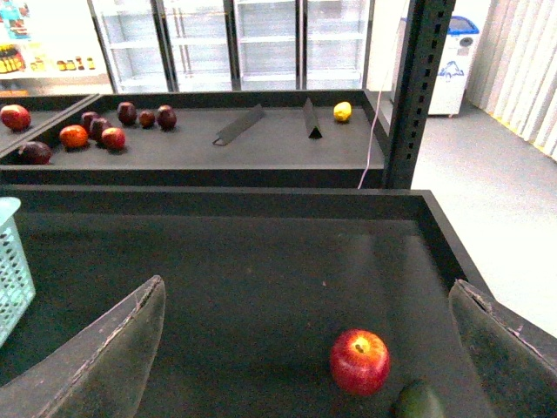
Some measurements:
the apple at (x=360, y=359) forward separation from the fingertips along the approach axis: 21.5 cm.
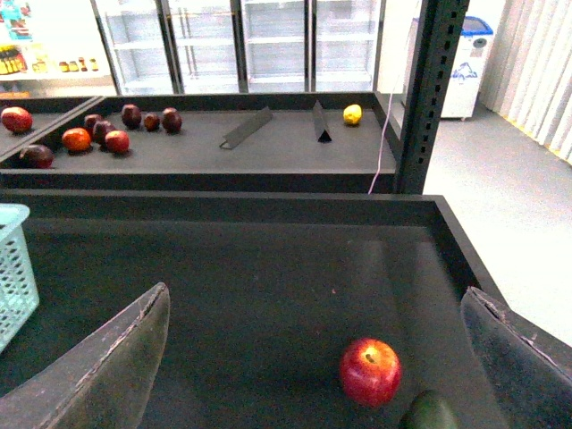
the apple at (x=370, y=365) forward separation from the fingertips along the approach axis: 21.8 cm.
